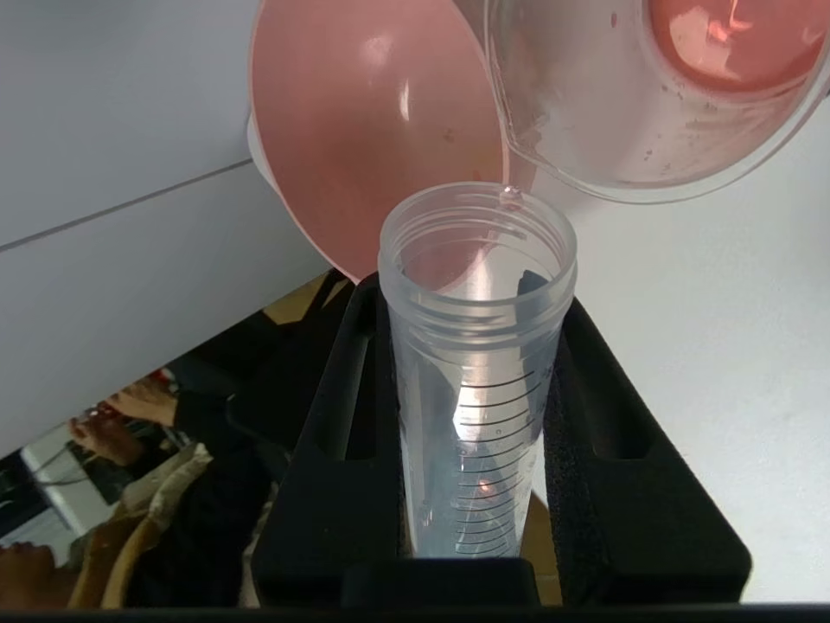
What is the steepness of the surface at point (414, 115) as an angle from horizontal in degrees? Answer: 16
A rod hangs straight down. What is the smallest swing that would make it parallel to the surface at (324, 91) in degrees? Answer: 30
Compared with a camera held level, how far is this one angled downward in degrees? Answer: 39
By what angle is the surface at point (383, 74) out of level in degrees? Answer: 39
